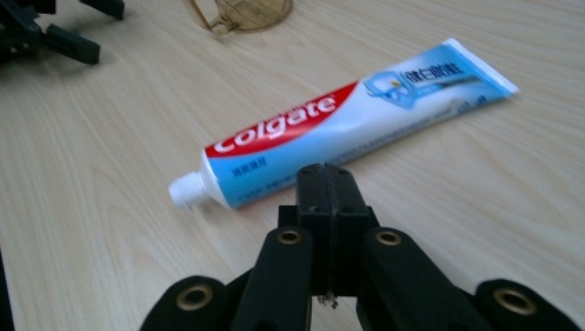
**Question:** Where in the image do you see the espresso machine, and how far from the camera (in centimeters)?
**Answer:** not in this picture

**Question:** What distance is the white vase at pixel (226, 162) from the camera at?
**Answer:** no white vase visible

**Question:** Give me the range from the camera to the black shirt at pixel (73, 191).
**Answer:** can't see any black shirt

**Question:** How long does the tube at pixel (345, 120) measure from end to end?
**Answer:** about 20.5 centimetres

